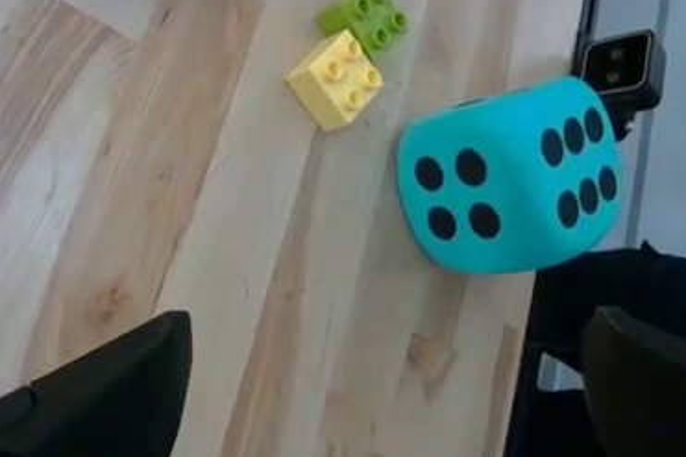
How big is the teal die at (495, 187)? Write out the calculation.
Real size: about 10.7 cm
Edges: (404, 212), (618, 154)
Size in pixels = sqrt((618 - 404)^2 + (212 - 154)^2) = 222 px
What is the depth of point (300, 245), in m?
0.274
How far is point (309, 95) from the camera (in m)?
0.270
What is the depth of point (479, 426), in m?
0.344
